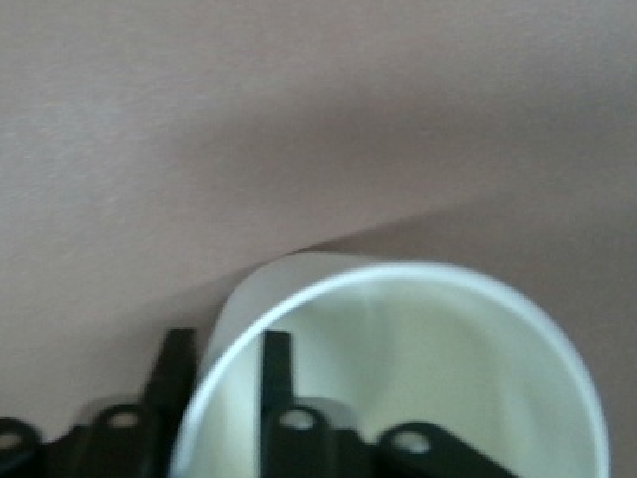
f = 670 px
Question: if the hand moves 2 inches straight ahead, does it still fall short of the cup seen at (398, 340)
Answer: No

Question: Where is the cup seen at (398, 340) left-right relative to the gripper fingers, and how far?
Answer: Right by 4.7 centimetres

